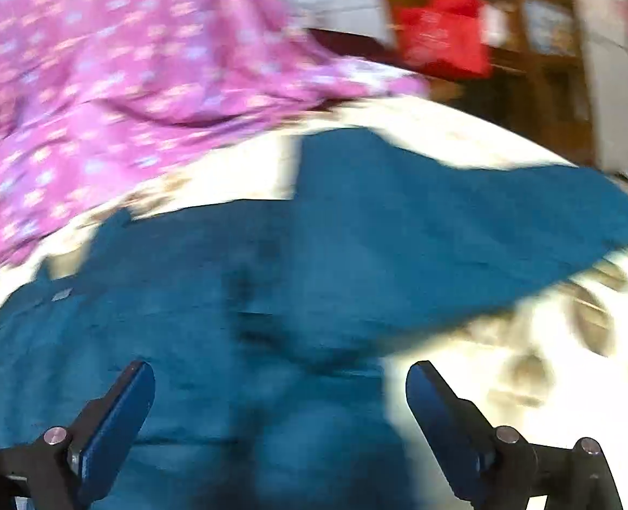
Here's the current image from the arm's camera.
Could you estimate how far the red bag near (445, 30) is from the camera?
0.776m
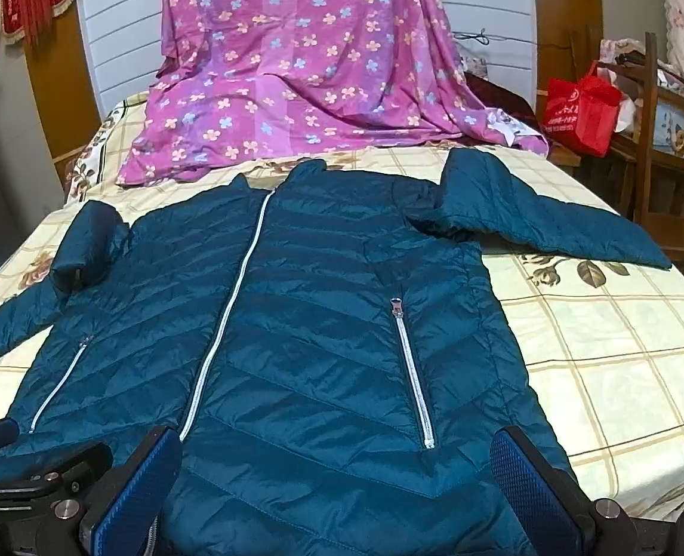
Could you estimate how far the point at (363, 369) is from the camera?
0.292m
